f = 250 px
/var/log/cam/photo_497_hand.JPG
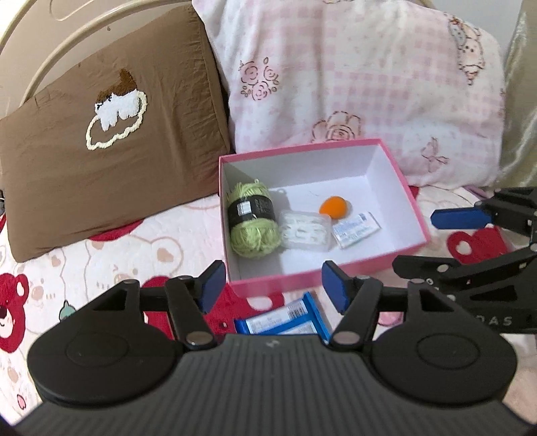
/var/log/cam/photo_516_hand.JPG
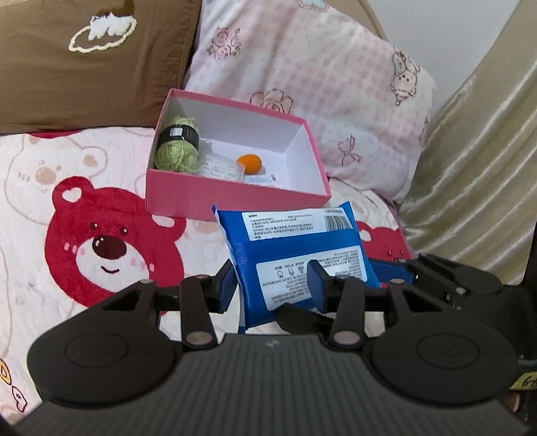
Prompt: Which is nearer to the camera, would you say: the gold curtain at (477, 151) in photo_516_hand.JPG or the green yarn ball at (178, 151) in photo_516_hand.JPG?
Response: Comparing the gold curtain at (477, 151) in photo_516_hand.JPG with the green yarn ball at (178, 151) in photo_516_hand.JPG, the nearer to the camera is the green yarn ball.

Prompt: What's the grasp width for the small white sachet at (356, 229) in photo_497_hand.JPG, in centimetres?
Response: The width across the small white sachet at (356, 229) in photo_497_hand.JPG works out to 4.3 cm.

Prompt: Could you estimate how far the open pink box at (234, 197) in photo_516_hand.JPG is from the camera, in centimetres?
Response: From the lens, the open pink box at (234, 197) in photo_516_hand.JPG is about 36.3 cm away.

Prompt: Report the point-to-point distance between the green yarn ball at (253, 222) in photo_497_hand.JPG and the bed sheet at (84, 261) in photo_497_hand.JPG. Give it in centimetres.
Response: The actual distance between the green yarn ball at (253, 222) in photo_497_hand.JPG and the bed sheet at (84, 261) in photo_497_hand.JPG is close to 37.1 cm.

